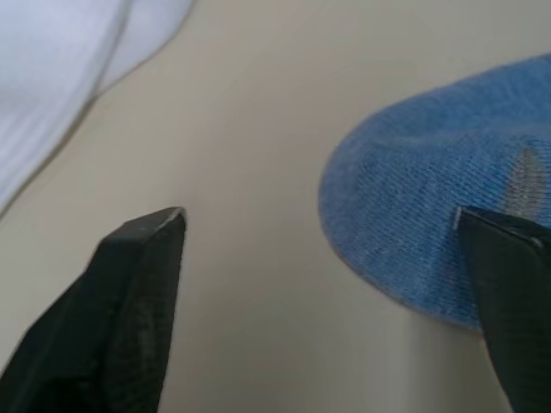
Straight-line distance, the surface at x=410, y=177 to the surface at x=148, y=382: 3 in.
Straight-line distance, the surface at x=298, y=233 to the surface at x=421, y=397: 2 in.
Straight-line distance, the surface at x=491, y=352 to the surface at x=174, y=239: 2 in.
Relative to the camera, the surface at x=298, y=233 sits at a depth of 5 in.
